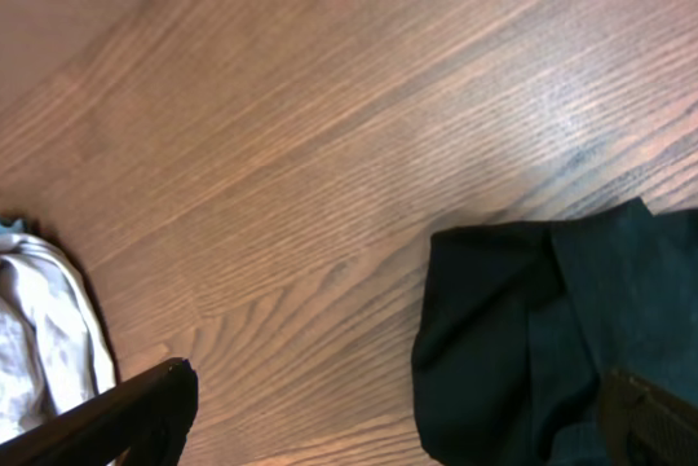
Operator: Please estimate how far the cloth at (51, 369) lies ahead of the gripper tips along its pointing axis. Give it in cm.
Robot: 19.3 cm
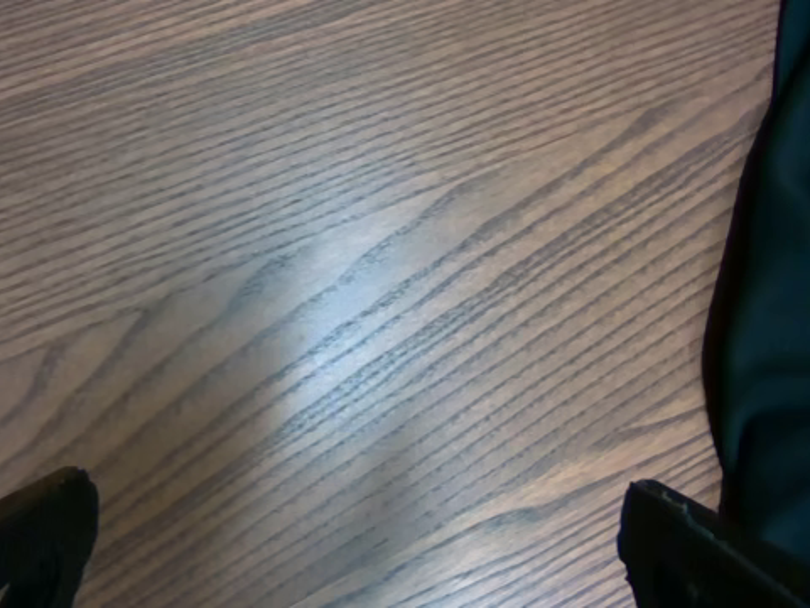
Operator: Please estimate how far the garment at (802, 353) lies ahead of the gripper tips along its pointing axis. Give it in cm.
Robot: 13.0 cm
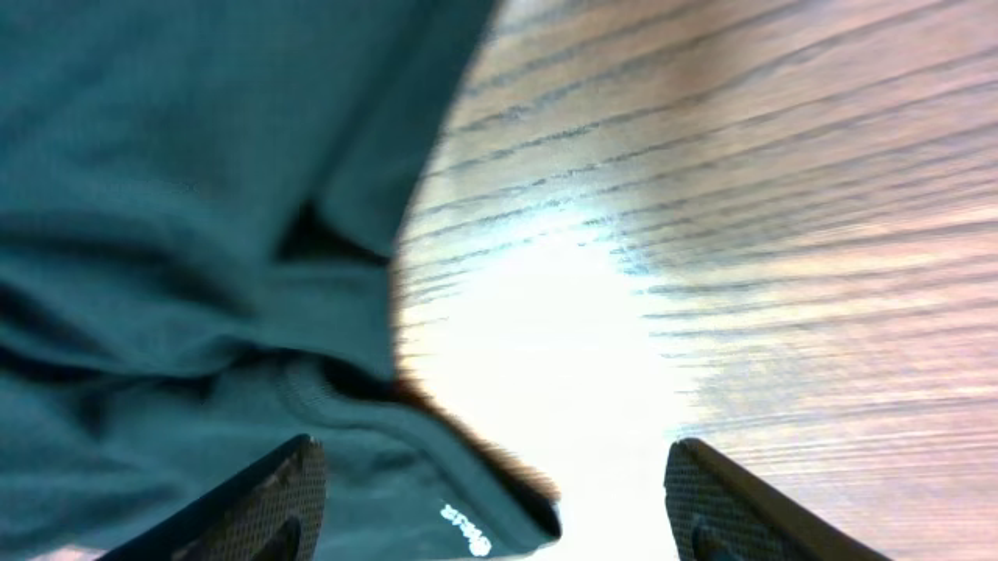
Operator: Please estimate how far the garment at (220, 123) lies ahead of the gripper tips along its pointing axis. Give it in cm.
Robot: 7.3 cm
